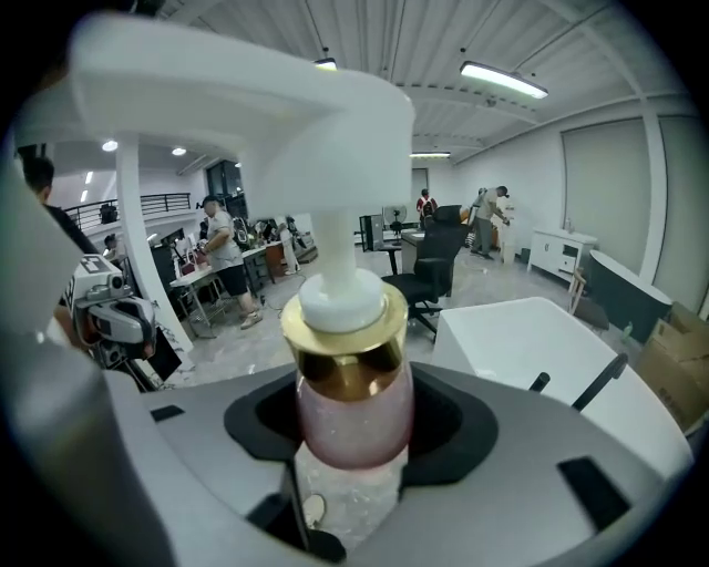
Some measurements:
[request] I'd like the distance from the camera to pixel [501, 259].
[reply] Roughly 283 cm.
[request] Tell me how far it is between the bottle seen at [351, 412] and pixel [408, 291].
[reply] roughly 128 cm
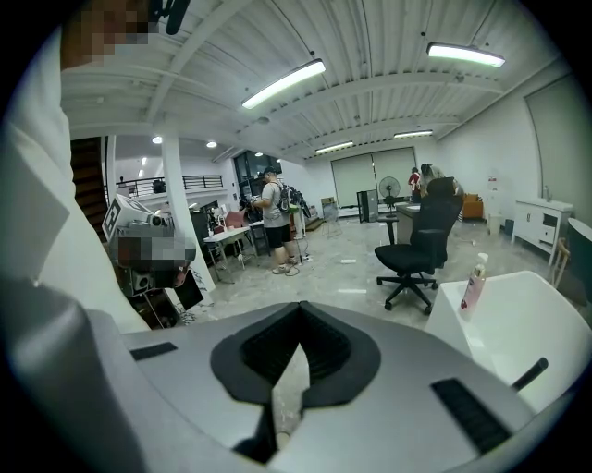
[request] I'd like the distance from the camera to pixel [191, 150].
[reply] Roughly 492 cm.
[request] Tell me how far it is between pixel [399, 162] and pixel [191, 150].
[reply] roughly 887 cm
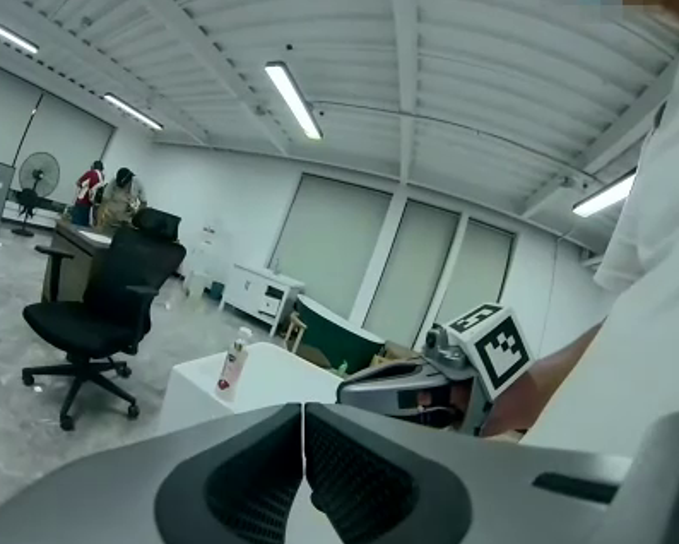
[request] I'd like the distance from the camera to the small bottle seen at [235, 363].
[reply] Roughly 74 cm.
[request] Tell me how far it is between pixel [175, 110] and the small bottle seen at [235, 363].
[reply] roughly 468 cm
